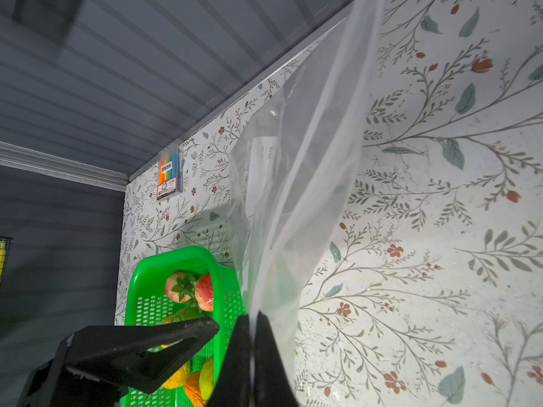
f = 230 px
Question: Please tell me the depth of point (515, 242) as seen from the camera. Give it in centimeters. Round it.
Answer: 22 cm

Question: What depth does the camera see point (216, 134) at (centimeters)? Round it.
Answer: 51 cm

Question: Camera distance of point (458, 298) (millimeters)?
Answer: 236 mm

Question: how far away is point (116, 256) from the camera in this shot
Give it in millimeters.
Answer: 736 mm

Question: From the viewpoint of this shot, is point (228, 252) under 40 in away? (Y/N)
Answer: Y

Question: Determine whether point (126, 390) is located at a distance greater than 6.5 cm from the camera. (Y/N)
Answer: Y

